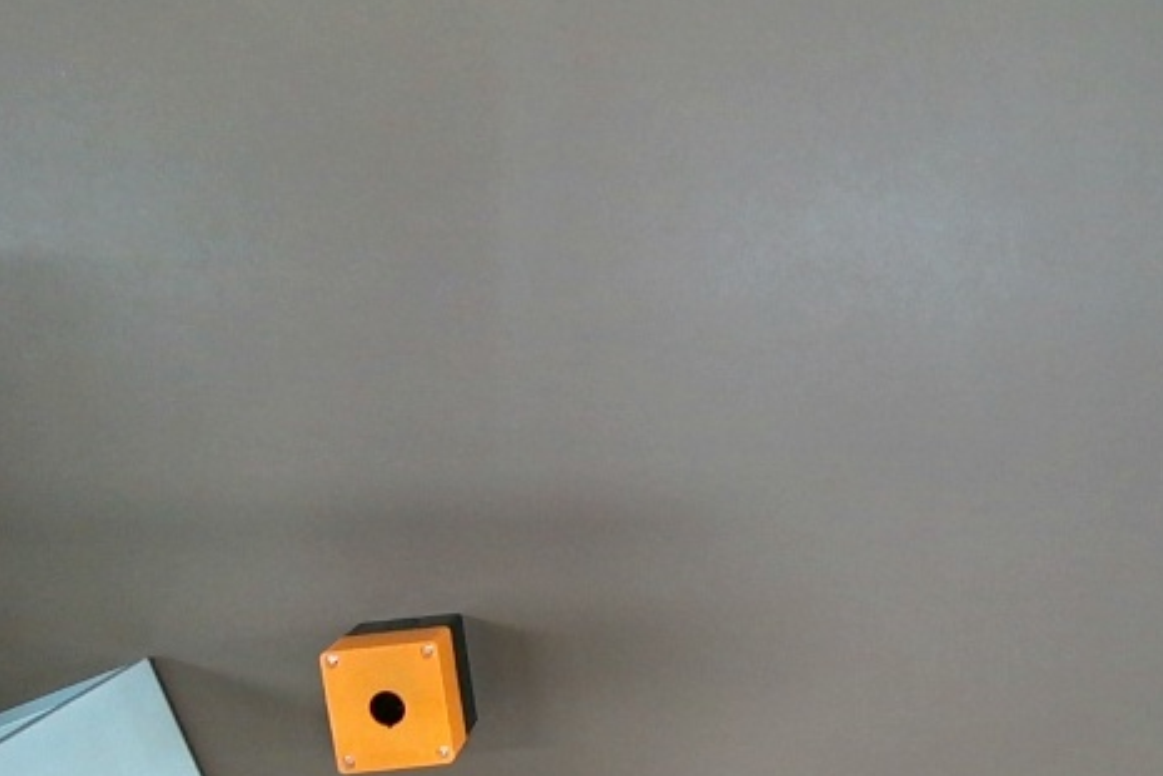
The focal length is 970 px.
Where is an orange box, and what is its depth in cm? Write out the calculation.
Location: (396, 679)
Opposite edges: (389, 623), (407, 767)
Apparent span = sqrt((407 - 389)**2 + (767 - 623)**2) = 145 px
Real span ~ 8.8 cm
Depth = focal length * real span / apparent span = 970 * 8.8 / 145 = 58.9 cm
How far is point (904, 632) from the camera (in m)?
0.641
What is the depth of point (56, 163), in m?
0.595
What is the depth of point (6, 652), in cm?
63.3
